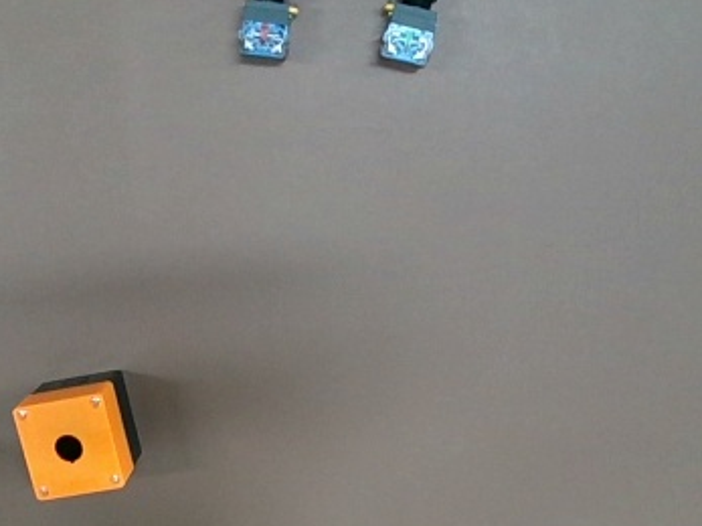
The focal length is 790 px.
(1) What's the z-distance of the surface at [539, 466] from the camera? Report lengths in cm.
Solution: Approximately 66.2 cm.
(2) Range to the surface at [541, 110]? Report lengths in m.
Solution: Depth: 0.612 m.
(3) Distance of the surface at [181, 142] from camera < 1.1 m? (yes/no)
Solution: Yes
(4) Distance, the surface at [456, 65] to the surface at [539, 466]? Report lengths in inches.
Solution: Somewhere around 13.1 in.
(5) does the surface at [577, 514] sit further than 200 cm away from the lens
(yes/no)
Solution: No
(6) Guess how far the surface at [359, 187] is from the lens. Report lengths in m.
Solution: Its depth is about 0.616 m.
